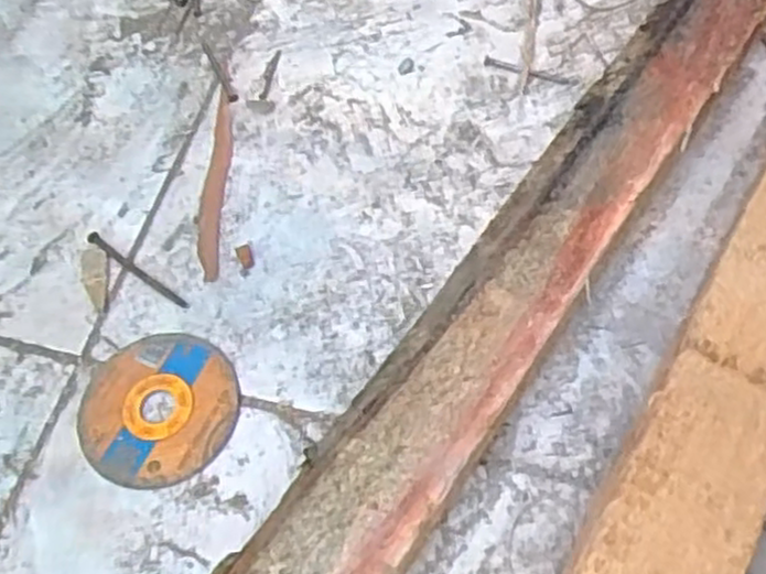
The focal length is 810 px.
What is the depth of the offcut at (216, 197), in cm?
43.0
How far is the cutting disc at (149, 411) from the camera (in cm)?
36.9
